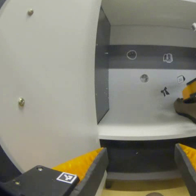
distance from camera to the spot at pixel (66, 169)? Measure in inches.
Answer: 4.0
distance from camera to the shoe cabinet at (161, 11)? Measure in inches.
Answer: 11.2
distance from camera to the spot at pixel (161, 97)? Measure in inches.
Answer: 18.7
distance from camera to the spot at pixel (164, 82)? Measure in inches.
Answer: 18.1
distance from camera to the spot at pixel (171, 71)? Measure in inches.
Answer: 17.4
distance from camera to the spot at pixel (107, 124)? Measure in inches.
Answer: 15.7
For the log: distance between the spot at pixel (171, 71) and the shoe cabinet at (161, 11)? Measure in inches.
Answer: 10.7
